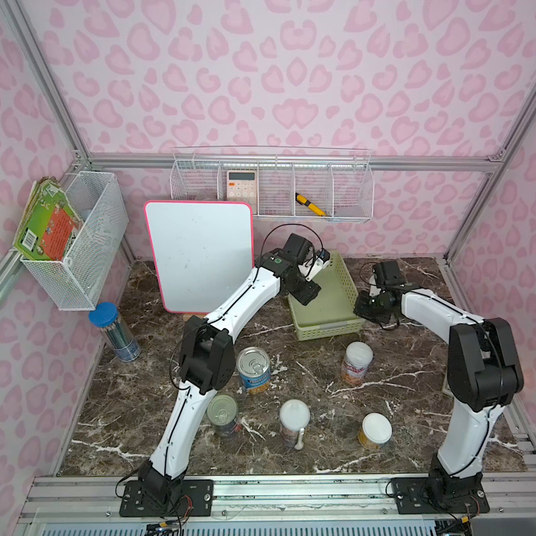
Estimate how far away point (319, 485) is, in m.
0.773
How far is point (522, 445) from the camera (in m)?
0.838
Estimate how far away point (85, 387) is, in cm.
97.5
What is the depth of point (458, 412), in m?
0.586
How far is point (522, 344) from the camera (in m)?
0.933
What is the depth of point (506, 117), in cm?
89.4
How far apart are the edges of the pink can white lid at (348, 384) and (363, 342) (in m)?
0.132
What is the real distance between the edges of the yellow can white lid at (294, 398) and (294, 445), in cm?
12.5
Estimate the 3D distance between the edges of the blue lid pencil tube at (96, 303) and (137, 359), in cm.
21.8
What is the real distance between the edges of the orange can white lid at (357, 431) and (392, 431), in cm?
8.0
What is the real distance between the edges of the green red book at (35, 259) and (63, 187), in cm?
17.7
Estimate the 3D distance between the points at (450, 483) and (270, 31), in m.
1.020
